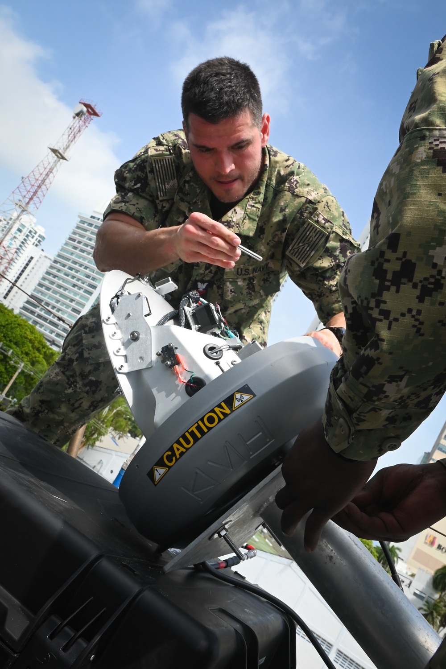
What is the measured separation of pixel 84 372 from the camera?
242 centimetres

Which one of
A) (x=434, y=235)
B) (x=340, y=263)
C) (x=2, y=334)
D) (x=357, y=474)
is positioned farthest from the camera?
(x=2, y=334)

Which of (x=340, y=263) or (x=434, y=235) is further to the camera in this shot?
(x=340, y=263)

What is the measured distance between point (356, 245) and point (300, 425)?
1.37 meters

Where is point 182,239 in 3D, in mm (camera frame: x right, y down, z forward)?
(-147, -346, 1778)

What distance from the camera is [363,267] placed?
3.10 feet

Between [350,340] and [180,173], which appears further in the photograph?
[180,173]

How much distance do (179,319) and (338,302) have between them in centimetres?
81

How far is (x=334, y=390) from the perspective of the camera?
1.05 meters

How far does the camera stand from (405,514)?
1.20 metres

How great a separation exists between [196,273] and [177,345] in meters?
1.02

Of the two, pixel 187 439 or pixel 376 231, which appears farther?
pixel 187 439

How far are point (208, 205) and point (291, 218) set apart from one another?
42cm

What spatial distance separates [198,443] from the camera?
1.22 metres

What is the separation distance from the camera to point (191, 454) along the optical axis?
47.9 inches

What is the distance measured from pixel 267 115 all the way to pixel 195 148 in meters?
0.51

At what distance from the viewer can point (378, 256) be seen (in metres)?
0.92

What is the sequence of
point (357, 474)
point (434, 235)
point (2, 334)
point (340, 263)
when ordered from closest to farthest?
point (434, 235) → point (357, 474) → point (340, 263) → point (2, 334)

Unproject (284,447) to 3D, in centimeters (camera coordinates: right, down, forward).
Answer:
(17, 30, 131)

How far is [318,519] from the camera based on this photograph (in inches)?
45.9

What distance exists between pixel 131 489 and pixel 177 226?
3.45 ft

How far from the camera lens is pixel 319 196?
7.76ft

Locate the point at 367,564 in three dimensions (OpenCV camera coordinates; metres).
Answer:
(0.44, 0.70, 1.48)
